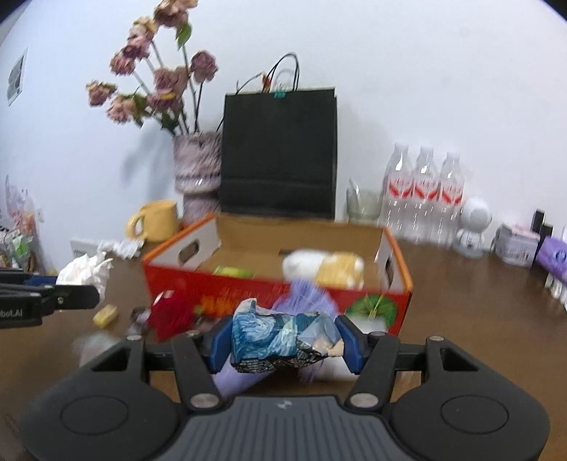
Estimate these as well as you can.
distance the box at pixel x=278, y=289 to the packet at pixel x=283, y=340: 6.8 in
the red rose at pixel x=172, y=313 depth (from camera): 11.0 in
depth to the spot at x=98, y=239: 38.6 in
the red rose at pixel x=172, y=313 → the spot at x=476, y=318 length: 16.3 in
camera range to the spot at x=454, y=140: 20.9 in
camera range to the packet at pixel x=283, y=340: 4.3 in
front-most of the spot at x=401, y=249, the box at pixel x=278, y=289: the box at pixel x=278, y=289
